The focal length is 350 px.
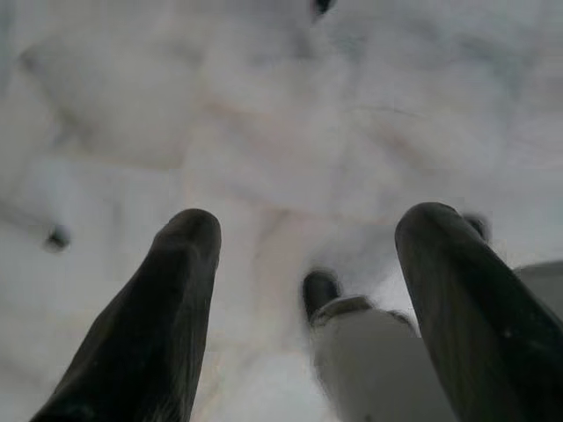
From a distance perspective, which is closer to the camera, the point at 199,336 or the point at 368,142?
the point at 199,336

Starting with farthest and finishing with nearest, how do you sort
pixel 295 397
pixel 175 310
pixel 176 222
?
1. pixel 295 397
2. pixel 176 222
3. pixel 175 310

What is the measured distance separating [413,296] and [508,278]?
32 millimetres

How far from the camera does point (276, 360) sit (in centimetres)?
59.9

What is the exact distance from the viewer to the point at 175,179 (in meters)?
0.61

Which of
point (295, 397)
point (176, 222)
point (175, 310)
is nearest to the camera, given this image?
point (175, 310)

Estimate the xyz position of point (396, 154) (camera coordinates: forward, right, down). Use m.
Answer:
(0.603, 0.197, -0.098)

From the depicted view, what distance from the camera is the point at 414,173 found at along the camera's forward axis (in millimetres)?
603

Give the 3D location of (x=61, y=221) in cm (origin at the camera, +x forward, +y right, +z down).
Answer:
(61.9, -38.3, 1.6)

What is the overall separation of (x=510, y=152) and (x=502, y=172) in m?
0.04

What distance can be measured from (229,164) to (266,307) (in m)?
0.25

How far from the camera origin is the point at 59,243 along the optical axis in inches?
24.29

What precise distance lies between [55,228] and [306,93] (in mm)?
492

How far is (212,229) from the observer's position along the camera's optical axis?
0.318 ft

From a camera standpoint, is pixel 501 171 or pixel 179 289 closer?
pixel 179 289

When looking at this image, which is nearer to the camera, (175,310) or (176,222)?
(175,310)

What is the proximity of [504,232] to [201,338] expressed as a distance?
2.176 feet

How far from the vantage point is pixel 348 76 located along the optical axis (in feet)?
1.97

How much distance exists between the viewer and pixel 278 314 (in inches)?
23.59

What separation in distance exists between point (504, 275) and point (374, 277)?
1.813ft

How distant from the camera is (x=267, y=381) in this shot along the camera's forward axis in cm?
60.0

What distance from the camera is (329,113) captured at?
0.60m

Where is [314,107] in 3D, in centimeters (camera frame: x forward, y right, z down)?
(60.1, 5.8, -17.6)
